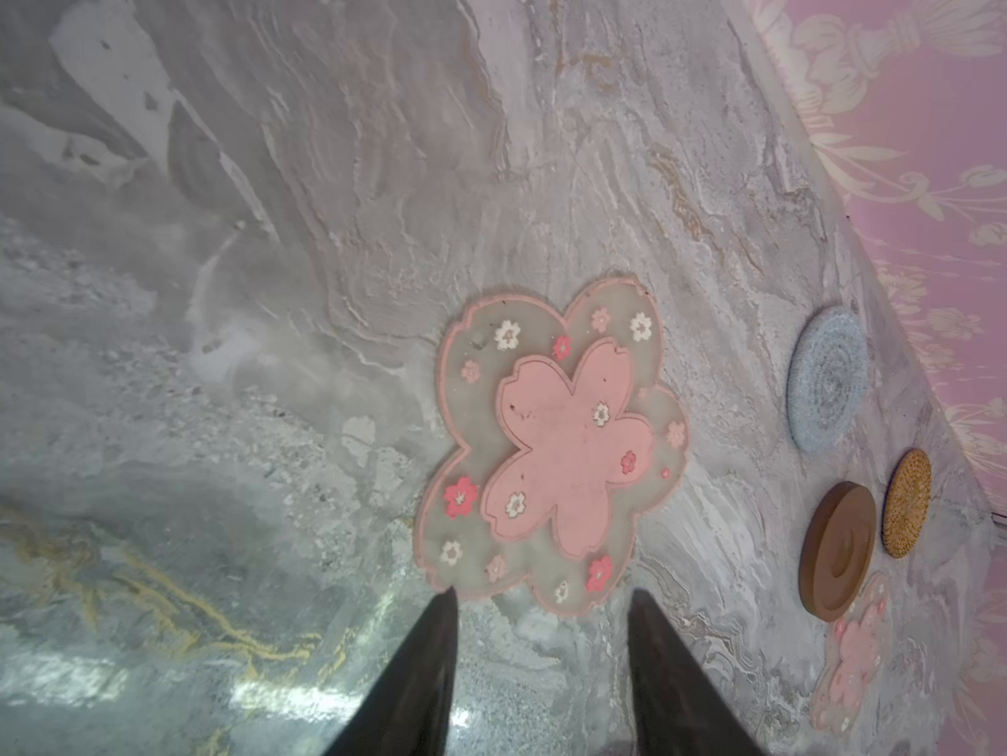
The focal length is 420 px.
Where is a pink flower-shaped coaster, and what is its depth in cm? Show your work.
Position in the image: (567, 423)
Opposite edges: (536, 596), (579, 295)
Size in the image = sqrt((579 - 536)^2 + (596 - 295)^2) = 304 px
Actual size: about 13.2 cm
Depth = focal length * actual size / size in the image = 420 * 13.2 / 304 = 18.2 cm
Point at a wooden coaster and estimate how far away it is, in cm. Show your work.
Position in the image: (839, 542)
Opposite edges: (820, 618), (854, 484)
Size in the image = sqrt((854 - 820)^2 + (618 - 484)^2) = 138 px
Actual size: about 10.6 cm
Depth = focal length * actual size / size in the image = 420 * 10.6 / 138 = 32.3 cm
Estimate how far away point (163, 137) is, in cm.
11.4
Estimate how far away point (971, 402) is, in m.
0.485
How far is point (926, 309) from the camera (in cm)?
39.4
